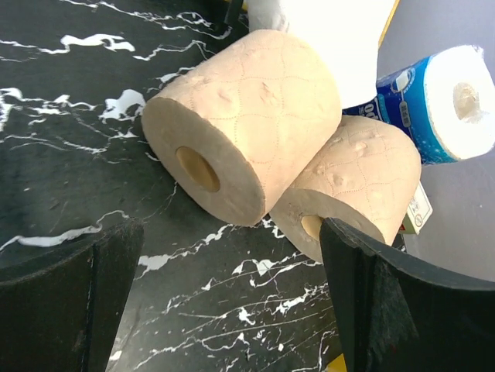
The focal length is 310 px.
Query: Which direction, left or right as seen in the image, should the white roll at [343, 30] be nudged to get it closer to the tan roll at [236, 127]?
Result: left
Query: If the photo is rotated 180 degrees, on which side of the tan roll at [236, 127] does the white roll at [343, 30] appear, left or right?
Result: left
